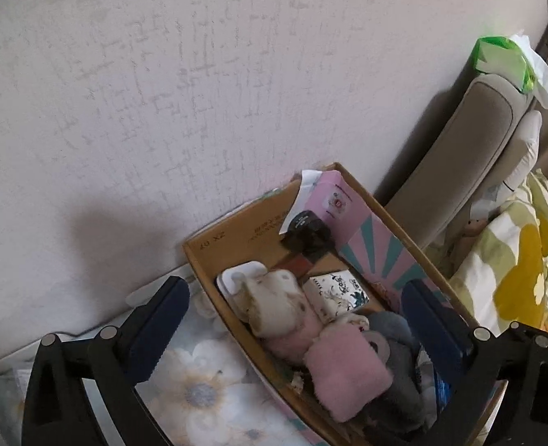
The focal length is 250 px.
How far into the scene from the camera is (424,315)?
0.272 ft

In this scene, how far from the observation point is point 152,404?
0.23m

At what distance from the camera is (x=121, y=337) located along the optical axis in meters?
0.07

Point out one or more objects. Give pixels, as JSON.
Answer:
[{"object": "pink fuzzy sock", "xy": [345, 372]}, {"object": "cardboard box", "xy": [197, 245]}, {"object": "grey cushion", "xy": [460, 169]}, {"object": "white sock", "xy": [273, 306]}]

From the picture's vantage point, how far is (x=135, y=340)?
0.07 m

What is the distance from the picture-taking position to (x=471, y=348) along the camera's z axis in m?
0.06

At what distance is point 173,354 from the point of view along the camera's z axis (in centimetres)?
26.2
